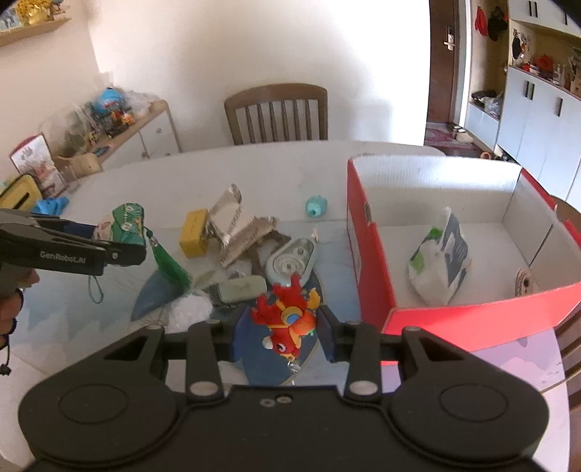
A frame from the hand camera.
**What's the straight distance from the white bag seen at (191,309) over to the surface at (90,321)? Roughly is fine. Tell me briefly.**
18 cm

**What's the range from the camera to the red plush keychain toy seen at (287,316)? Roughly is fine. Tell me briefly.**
Approximately 14 cm.

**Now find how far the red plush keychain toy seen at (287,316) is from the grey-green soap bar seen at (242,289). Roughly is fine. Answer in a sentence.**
They're about 15 cm apart.

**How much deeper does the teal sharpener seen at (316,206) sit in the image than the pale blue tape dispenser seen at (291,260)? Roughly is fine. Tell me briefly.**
Just about 7 cm.

